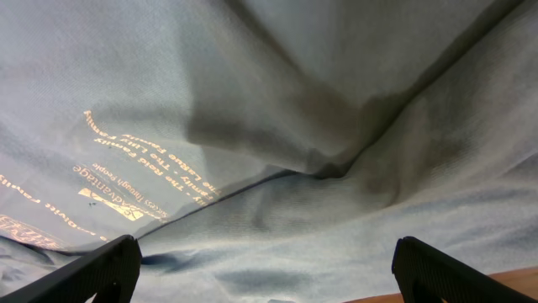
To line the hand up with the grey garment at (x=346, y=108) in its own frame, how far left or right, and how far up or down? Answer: 31 mm right and 41 mm up
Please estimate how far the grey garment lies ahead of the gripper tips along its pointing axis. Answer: 33 mm
